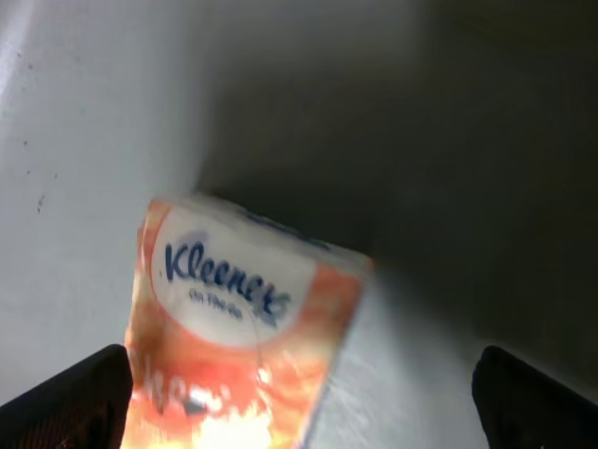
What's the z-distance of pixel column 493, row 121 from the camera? approx. 9.5cm
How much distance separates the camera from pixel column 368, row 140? approx. 10.1cm
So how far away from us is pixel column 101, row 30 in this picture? approx. 10.8cm
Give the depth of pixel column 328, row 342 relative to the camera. approx. 8.3cm
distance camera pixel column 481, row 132 approx. 9.6cm
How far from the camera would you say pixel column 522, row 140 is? approx. 9.5cm
